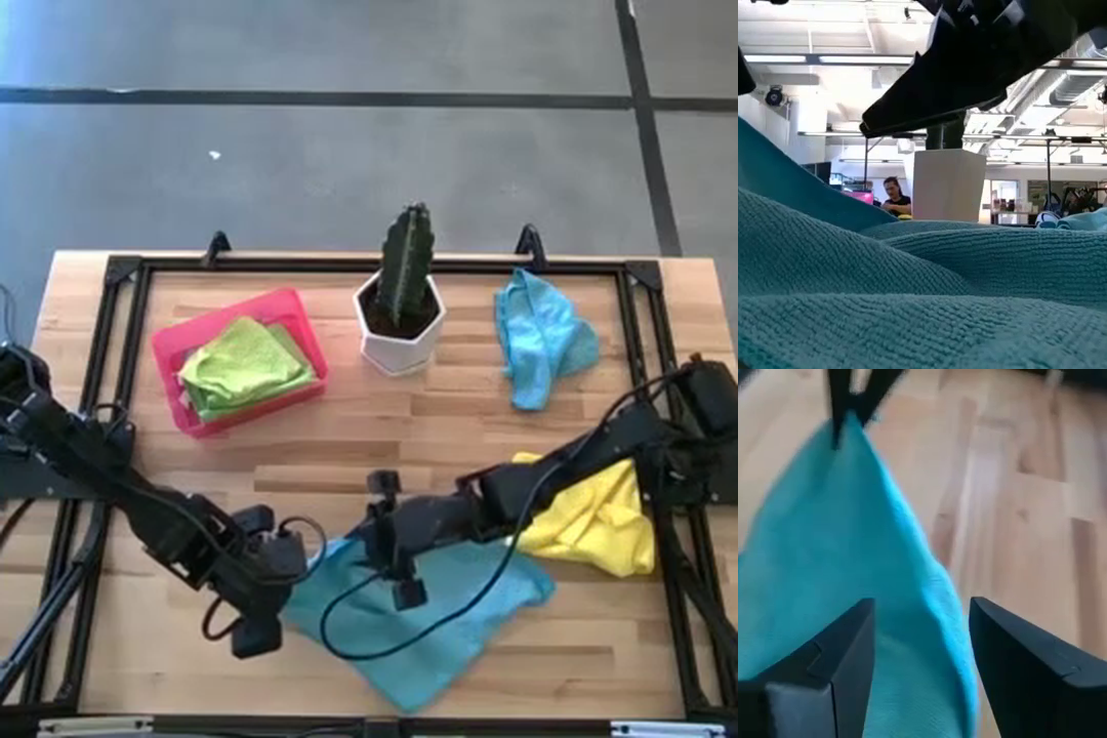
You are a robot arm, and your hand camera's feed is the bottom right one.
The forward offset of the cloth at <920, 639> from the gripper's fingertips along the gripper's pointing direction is 5.6 centimetres.
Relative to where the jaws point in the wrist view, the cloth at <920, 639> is 5.0 centimetres down.
